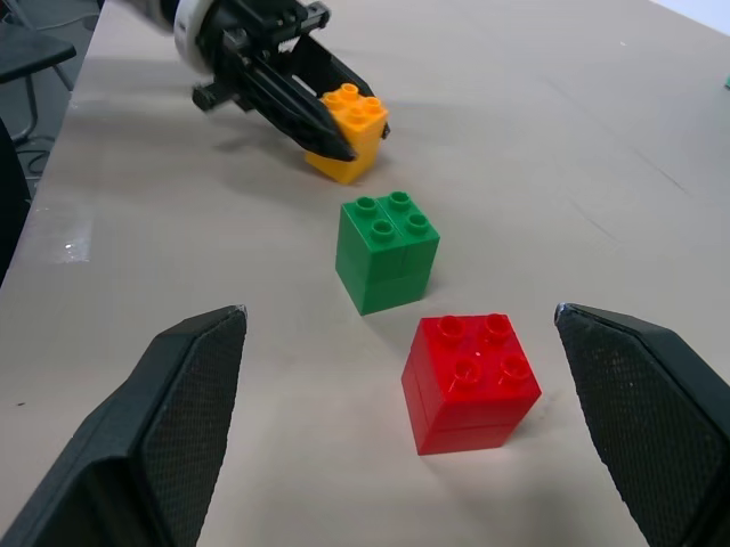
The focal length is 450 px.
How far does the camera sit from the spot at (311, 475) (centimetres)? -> About 14.4 centimetres.
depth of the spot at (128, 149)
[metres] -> About 0.258 metres.
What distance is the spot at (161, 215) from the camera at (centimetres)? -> About 22.3 centimetres.
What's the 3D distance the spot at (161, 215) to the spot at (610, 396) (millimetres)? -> About 207 millimetres.
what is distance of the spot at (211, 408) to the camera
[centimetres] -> About 7.9 centimetres.
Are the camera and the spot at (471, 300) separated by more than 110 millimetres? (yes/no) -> Yes.
